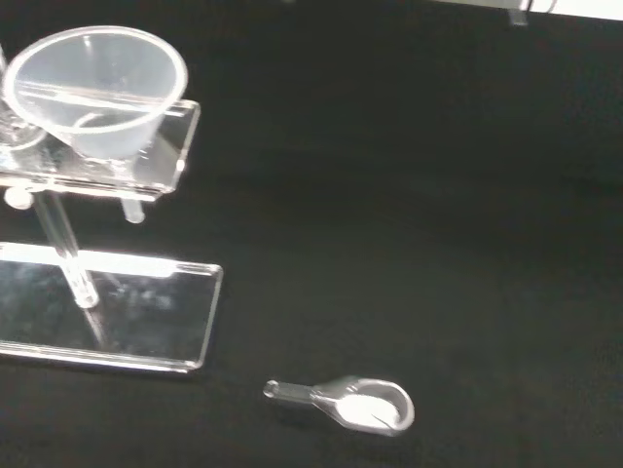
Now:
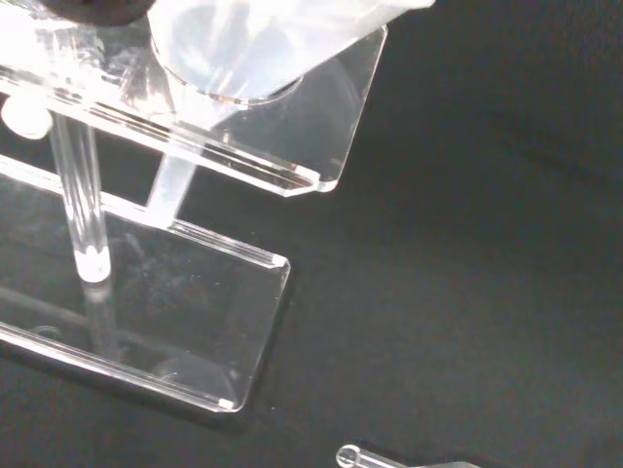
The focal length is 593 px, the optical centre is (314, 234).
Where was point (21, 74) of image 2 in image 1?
[11, 173]
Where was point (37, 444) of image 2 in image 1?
[68, 413]
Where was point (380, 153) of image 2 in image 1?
[280, 181]
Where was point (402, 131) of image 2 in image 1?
[295, 161]
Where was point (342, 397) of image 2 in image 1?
[271, 345]
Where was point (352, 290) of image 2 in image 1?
[271, 276]
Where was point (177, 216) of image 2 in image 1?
[139, 255]
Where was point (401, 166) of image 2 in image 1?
[297, 186]
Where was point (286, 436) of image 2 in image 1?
[235, 377]
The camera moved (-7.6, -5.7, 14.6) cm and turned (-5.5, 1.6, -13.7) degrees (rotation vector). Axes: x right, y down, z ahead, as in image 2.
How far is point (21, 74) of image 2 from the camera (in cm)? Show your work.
Match in image 1: (11, 173)
Lens distortion: small
With the camera's turn undone = (11, 173) rotated by (5.5, -1.6, 13.7) degrees = (14, 39)
Shift in y = 39 - 74 = -35 px
Pixels from centre = 39 - 234 = -195 px
Depth = (focal length · move down - pixels from centre · move ahead) / shift = (593 · (-5.7) - (-195) · 14.6) / (-35) = (-3380.1 - (-2847)) / (-35) = -533.1 / (-35) = 15.2 cm
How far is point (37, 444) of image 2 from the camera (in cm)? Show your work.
Match in image 1: (68, 413)
Lens distortion: small
With the camera's turn undone = (68, 413) rotated by (5.5, -1.6, 13.7) degrees = (25, 291)
Shift in y = 291 - 444 = -153 px
Pixels from centre = 291 - 234 = 57 px
Depth = (focal length · move down - pixels from centre · move ahead) / shift = (593 · (-5.7) - 57 · 14.6) / (-153) = (-3380.1 - 832.2) / (-153) = -4212.3 / (-153) = 27.5 cm
